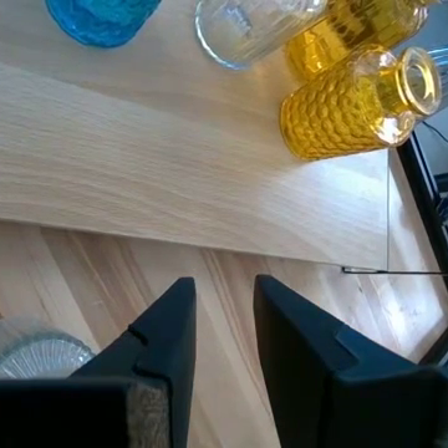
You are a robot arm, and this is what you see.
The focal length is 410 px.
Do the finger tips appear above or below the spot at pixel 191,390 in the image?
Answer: Above.
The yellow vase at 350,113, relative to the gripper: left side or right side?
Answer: Right.
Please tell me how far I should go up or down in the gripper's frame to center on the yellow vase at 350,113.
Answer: 3.0 cm up.
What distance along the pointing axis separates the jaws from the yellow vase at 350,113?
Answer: 18.2 cm.
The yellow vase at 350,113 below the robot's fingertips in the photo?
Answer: No.
